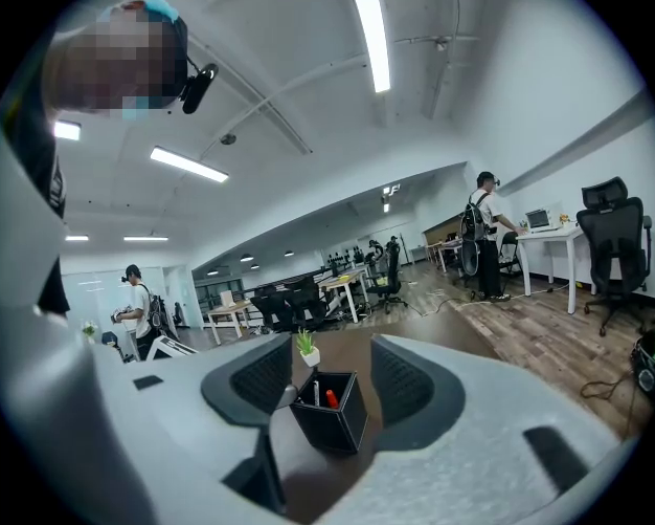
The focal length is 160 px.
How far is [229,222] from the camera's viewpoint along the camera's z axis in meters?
3.703

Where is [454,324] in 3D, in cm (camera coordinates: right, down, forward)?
(42.4, 21.1, 42.5)

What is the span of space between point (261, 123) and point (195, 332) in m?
5.859

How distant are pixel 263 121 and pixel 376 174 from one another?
2.135 m

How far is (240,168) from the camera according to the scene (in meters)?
2.850

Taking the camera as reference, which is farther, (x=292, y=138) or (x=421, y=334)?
(x=292, y=138)

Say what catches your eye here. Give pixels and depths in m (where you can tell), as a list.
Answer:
- black square open-topped pen holder [330,415]
- slim white pen [316,392]: 0.247 m

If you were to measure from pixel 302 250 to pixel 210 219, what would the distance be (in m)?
2.968

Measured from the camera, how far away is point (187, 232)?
14.352ft

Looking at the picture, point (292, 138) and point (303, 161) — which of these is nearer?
point (292, 138)

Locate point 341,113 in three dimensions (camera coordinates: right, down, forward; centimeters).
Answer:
(23.6, -252.9, 205.4)

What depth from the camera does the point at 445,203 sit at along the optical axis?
11.477ft

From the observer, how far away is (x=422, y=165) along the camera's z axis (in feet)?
7.129

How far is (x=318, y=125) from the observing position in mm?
2247

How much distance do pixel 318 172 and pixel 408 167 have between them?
1669mm

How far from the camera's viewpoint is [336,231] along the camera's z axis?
471.4 cm

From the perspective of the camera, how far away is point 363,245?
489.8 centimetres
